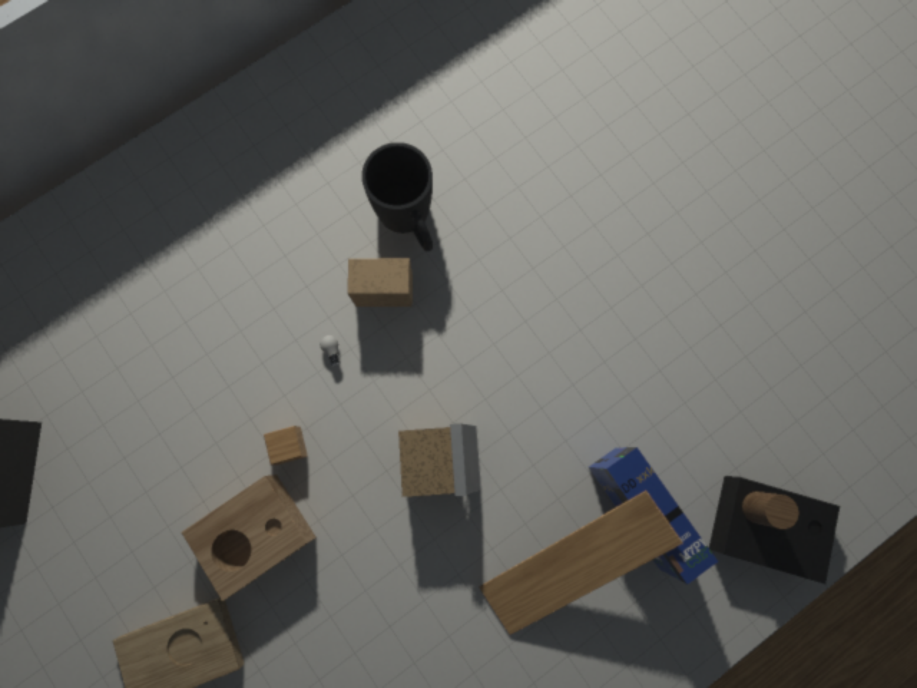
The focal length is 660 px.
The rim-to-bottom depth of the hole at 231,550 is 3.2 cm.
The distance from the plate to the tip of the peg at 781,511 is 5.3 cm.
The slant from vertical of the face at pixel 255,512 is 90 deg.
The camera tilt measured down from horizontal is 80 deg.
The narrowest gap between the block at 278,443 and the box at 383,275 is 15.4 cm.
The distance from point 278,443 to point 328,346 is 12.2 cm.
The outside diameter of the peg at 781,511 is 3.3 cm.
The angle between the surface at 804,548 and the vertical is 90 deg.
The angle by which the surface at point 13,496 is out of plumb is 0 deg.
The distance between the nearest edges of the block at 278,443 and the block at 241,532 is 1.1 cm.
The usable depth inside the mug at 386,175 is 9.5 cm.
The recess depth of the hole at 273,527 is 0.7 cm.
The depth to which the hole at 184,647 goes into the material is 0.5 cm.
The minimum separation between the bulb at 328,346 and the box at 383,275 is 4.4 cm.
